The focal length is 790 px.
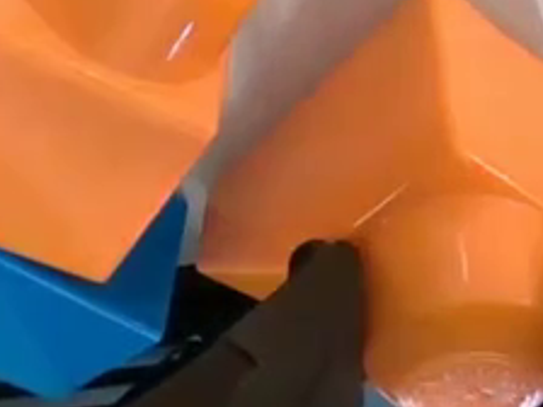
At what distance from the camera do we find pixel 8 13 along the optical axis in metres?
0.095

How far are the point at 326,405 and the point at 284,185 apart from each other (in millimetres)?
59

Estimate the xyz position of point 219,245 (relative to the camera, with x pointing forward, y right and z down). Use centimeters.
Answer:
(13.9, -0.8, 0.7)

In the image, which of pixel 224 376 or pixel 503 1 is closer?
pixel 224 376

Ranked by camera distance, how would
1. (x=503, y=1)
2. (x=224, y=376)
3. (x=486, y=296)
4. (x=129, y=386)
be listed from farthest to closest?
1. (x=129, y=386)
2. (x=503, y=1)
3. (x=486, y=296)
4. (x=224, y=376)

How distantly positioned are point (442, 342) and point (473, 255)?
1.1 centimetres

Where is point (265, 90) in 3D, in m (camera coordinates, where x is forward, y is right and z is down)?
(0.133, -0.001, -0.019)

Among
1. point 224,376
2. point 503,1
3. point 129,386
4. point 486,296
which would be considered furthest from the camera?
point 129,386

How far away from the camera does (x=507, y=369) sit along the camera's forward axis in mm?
92

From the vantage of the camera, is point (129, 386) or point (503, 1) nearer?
point (503, 1)

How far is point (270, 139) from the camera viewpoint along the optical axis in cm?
13.9

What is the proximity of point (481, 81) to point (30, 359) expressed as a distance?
3.45 inches

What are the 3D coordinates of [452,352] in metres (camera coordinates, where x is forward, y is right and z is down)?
(0.091, 0.021, 0.017)

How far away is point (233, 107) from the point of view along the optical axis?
0.445 ft

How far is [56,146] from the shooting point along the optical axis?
0.105 metres

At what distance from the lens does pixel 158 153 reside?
0.348ft

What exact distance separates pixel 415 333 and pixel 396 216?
0.054ft

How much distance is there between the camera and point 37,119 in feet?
0.333

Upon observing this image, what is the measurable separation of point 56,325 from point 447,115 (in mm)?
73

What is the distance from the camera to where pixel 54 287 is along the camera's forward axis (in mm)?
128

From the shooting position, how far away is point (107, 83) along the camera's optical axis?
0.099 m

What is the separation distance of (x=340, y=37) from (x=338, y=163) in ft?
0.070
